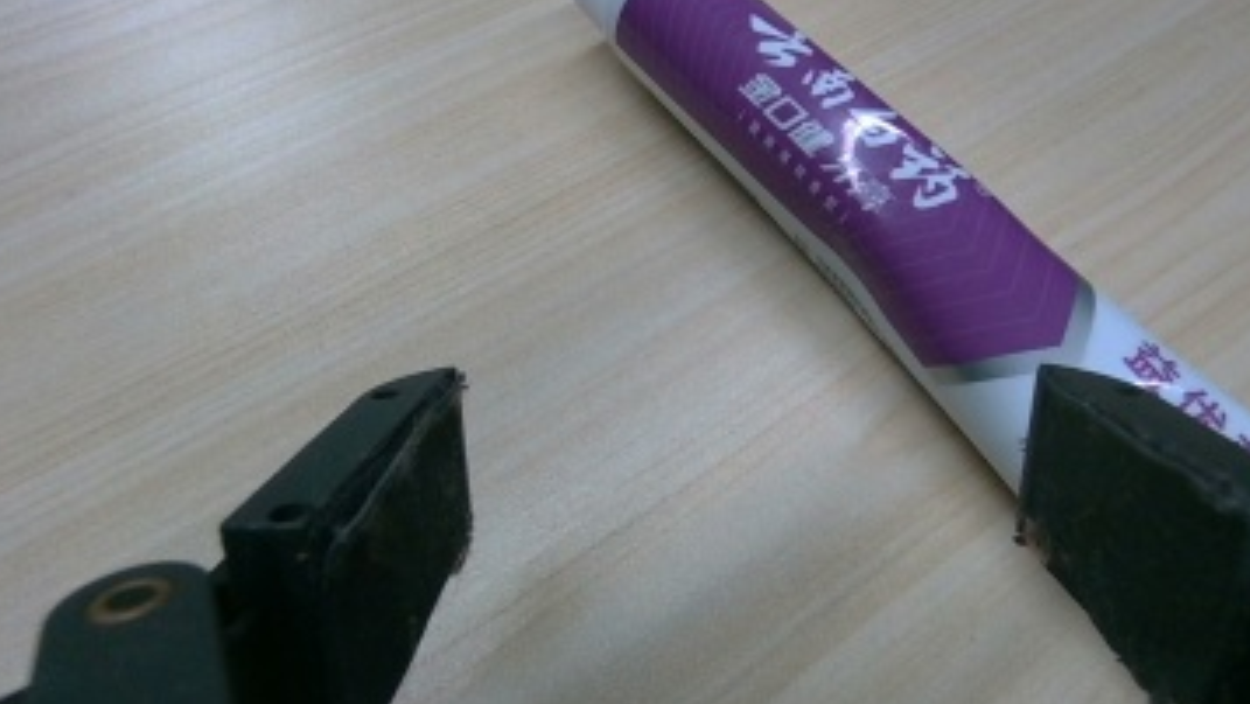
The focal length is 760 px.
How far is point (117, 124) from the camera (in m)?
0.172
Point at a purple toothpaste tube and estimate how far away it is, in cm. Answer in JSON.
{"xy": [856, 180], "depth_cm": 13.6}
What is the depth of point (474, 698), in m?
0.116
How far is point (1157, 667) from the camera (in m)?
0.071
